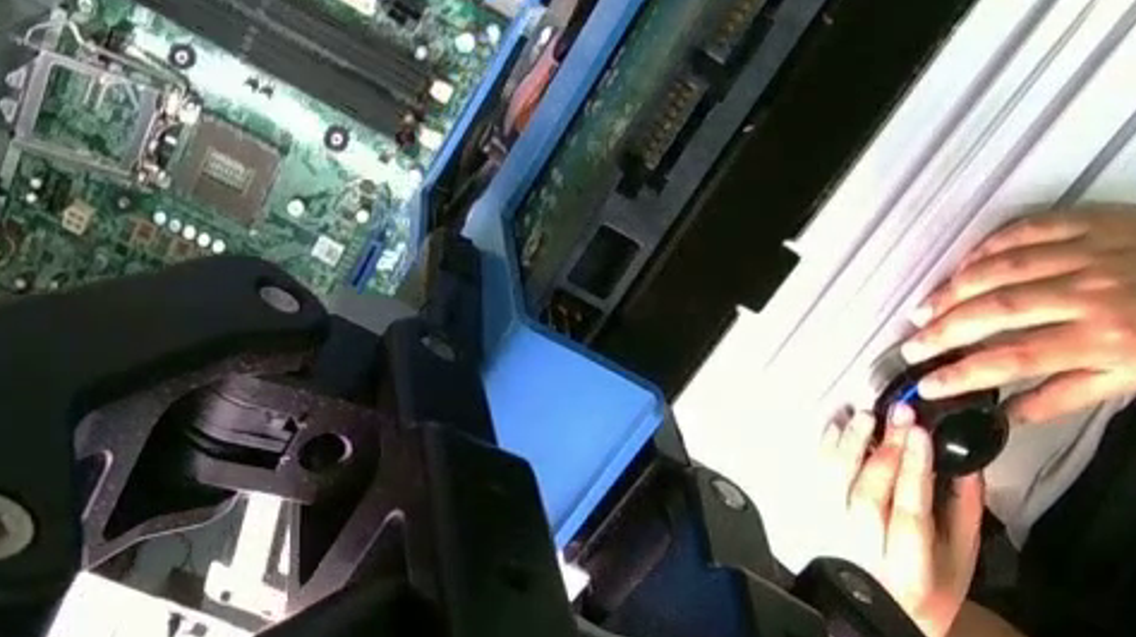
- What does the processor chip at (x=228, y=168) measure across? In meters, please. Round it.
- 0.04m
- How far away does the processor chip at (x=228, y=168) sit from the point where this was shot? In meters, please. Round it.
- 0.44m
